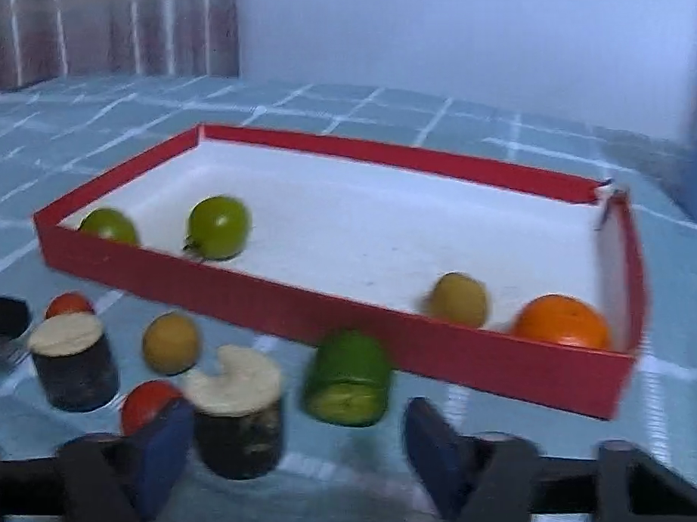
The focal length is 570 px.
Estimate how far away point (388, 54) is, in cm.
119.3
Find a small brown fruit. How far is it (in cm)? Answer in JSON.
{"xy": [456, 298], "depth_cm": 24.4}
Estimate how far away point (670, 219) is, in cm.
38.3
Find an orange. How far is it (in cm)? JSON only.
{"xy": [561, 321], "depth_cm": 21.3}
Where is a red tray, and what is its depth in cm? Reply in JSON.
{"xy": [304, 293], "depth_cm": 23.5}
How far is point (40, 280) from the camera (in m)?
0.30
